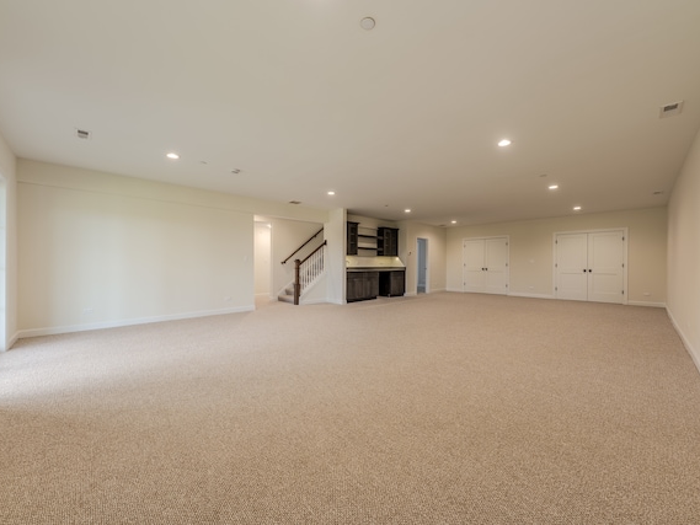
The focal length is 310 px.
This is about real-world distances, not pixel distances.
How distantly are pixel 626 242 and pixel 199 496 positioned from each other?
10.9 m

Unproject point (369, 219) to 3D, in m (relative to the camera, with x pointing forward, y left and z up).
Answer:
(10.03, -0.67, 1.41)

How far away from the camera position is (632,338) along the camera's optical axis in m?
4.59

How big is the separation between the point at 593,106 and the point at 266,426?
402cm

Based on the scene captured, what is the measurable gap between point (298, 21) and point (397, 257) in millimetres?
8949

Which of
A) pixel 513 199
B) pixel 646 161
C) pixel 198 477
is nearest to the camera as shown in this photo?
pixel 198 477

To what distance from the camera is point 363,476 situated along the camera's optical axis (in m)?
1.67

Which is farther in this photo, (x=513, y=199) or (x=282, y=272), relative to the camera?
(x=282, y=272)

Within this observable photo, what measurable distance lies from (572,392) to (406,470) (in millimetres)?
1963

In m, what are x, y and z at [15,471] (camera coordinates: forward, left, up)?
(1.76, 1.86, -1.17)

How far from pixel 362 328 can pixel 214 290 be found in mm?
3506

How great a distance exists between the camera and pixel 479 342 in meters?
4.43

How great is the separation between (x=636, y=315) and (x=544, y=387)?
5901 mm

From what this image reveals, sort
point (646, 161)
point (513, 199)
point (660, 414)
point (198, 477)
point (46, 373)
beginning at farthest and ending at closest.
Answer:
point (513, 199) → point (646, 161) → point (46, 373) → point (660, 414) → point (198, 477)

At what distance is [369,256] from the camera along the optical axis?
10.2 metres

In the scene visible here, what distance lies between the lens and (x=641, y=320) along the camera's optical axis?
19.9ft

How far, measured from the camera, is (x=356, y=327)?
17.9 feet

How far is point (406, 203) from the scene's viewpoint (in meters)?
7.65

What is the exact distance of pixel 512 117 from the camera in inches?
123

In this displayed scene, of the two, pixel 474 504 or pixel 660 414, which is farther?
pixel 660 414

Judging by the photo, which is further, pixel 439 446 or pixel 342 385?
pixel 342 385

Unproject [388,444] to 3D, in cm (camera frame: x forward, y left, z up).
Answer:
(196, -25, -117)

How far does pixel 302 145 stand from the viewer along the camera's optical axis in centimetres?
402
